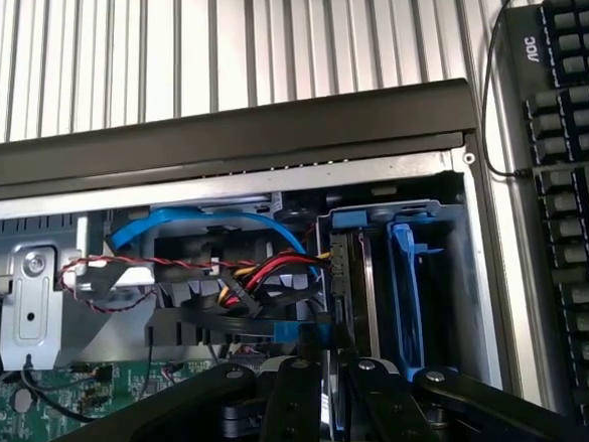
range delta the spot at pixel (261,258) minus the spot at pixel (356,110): 6.2cm.
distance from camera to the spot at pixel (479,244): 16.6cm.
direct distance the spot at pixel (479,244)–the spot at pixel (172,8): 42.4cm.
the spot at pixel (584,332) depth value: 27.6cm.
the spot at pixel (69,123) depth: 43.0cm.
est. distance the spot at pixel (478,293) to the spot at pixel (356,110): 9.7cm.
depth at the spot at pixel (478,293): 16.6cm.
